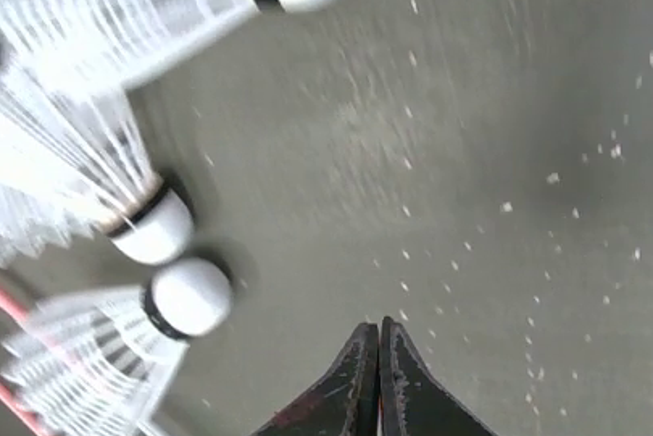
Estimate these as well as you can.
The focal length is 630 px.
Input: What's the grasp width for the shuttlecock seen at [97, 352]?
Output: 0.049 m
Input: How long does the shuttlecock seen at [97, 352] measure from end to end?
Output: 0.079 m
